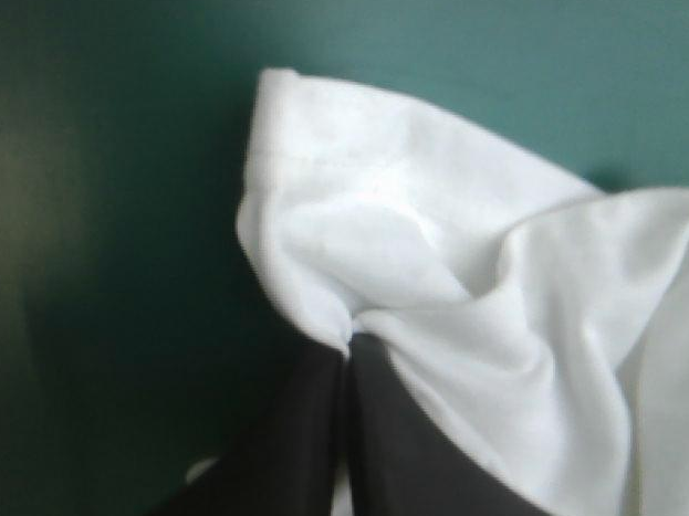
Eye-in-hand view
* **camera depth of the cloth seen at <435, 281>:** 11 centimeters
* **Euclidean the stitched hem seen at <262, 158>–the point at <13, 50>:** 5 centimeters
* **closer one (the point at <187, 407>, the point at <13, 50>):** The point at <13, 50>
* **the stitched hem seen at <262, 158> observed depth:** 10 centimeters
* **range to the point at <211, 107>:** 11 centimeters
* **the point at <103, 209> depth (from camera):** 11 centimeters
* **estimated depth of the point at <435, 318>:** 12 centimeters
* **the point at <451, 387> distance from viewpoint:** 12 centimeters
